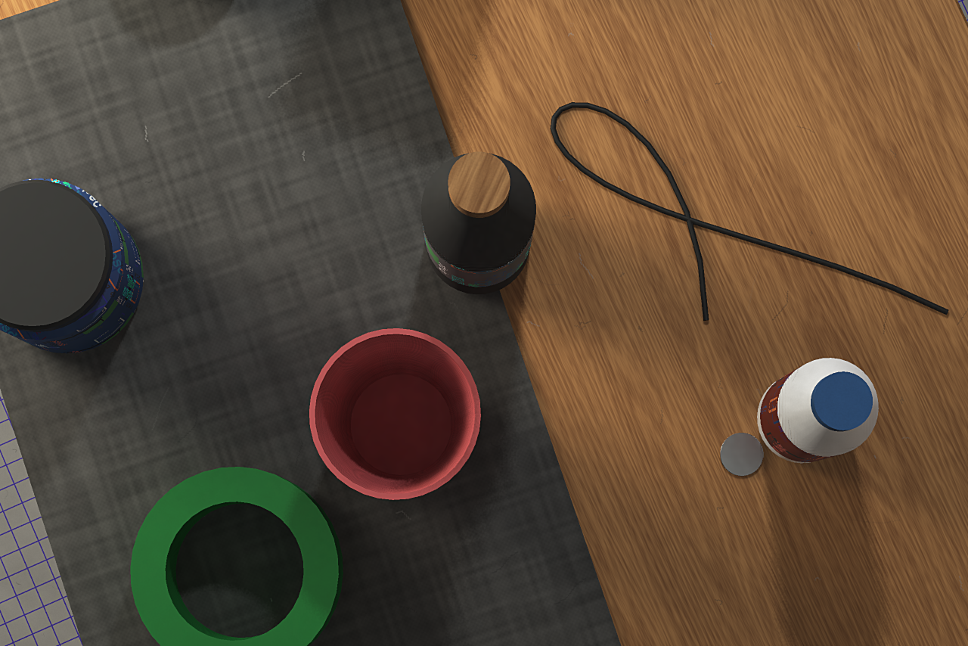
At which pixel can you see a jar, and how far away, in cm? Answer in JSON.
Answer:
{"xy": [64, 267], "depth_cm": 130.3}

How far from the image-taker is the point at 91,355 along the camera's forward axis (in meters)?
1.42

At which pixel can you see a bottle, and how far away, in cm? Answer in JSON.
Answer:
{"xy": [818, 411], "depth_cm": 125.7}

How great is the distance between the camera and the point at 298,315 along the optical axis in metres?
1.42

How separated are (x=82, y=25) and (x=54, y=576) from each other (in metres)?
0.93

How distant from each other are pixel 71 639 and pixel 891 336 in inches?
42.15

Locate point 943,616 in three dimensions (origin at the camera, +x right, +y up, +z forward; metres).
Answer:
(0.261, -0.167, 1.406)

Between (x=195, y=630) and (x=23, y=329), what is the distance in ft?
0.63

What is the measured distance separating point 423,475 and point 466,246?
6.50 inches

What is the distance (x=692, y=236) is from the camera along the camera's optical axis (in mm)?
1422

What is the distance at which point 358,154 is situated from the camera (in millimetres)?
1426

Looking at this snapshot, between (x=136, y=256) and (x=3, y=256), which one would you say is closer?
(x=3, y=256)

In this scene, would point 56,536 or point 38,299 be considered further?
point 56,536

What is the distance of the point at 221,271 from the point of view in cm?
142.0

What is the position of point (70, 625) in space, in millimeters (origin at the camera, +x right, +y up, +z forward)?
(-377, -277, 2255)

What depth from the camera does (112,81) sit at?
1.43 metres

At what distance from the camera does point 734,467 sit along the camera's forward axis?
55.55 inches

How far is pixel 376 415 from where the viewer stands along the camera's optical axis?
140.8cm

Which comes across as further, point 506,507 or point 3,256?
point 506,507
